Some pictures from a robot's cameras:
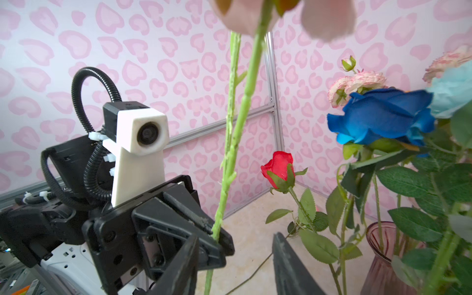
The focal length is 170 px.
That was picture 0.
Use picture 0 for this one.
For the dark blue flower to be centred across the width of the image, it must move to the left.
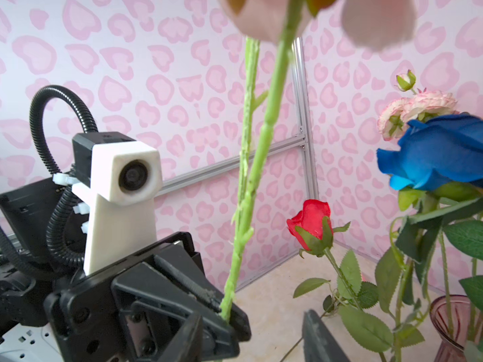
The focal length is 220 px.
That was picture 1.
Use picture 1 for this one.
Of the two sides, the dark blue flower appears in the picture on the right.
